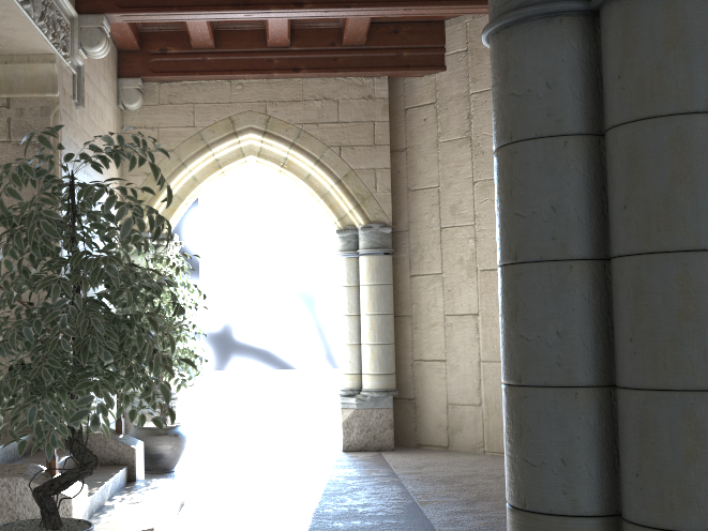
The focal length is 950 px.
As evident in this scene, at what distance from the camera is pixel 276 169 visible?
25.1 ft

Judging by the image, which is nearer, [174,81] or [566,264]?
[566,264]

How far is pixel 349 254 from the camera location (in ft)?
24.9

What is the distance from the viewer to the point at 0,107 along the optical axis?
5.31 metres

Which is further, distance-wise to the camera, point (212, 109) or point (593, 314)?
point (212, 109)

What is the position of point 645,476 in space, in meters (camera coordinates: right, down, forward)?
(0.49, 0.36, 1.66)

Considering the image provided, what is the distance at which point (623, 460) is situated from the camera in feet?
5.61

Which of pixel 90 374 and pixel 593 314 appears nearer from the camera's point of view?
pixel 593 314

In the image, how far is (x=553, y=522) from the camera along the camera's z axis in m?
1.76

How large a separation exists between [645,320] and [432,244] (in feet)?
19.2

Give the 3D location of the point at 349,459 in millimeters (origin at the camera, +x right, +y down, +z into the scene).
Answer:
(-34, 1405, 6874)

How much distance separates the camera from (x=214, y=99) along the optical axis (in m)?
7.46

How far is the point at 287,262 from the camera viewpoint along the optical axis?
9.28 metres

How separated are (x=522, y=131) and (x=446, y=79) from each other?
5.77m

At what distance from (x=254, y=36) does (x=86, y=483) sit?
4037 mm

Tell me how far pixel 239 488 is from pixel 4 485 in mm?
2165

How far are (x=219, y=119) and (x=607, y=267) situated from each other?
235 inches

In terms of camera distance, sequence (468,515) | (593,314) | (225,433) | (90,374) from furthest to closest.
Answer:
(225,433) > (468,515) > (90,374) > (593,314)

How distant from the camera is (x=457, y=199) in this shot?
735cm

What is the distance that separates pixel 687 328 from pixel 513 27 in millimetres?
654

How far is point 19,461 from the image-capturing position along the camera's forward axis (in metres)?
4.65

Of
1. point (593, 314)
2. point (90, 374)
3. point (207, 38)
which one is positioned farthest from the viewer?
point (207, 38)

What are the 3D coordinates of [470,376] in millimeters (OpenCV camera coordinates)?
(872, 834, 7224)
